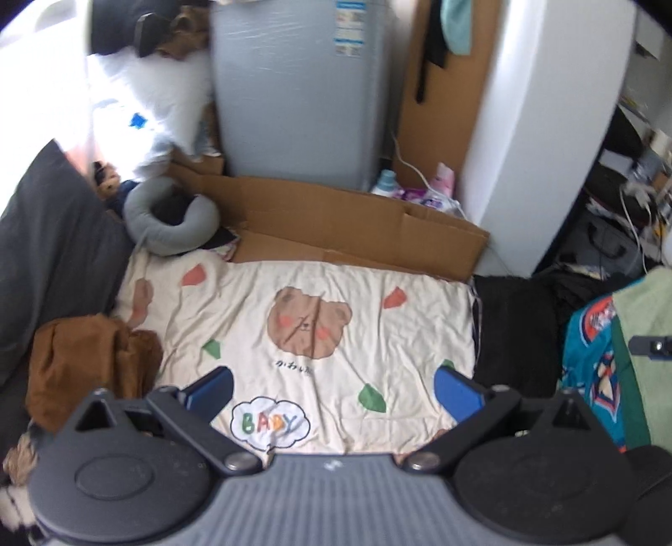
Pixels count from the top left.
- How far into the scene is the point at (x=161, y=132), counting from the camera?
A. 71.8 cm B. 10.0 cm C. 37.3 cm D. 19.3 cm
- A.
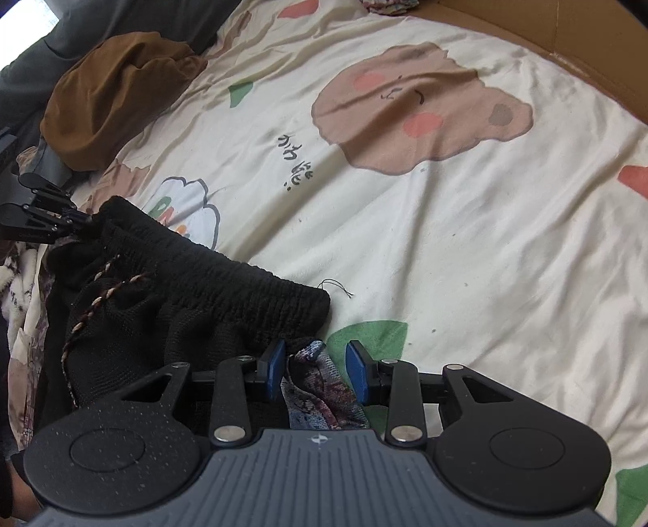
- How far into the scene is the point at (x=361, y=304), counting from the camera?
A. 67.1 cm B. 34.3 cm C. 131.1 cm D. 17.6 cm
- D.
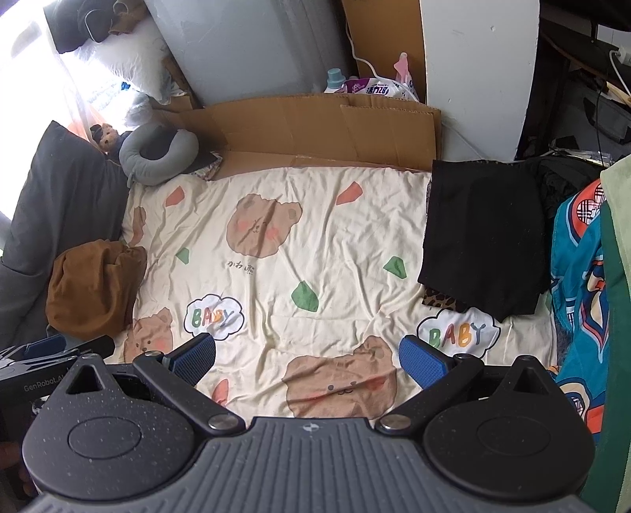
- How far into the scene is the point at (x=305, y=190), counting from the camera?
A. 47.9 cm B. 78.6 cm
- B.
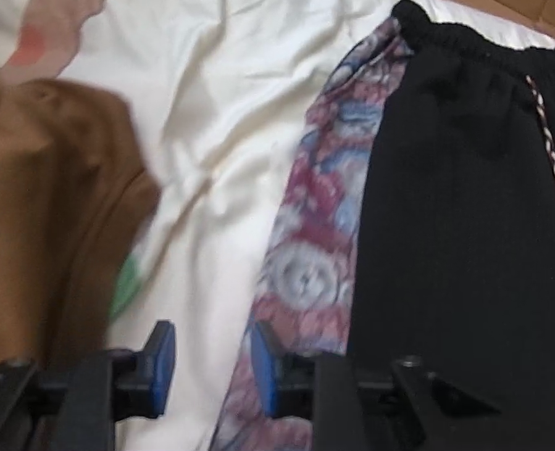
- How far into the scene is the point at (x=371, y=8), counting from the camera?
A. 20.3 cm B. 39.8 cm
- B.
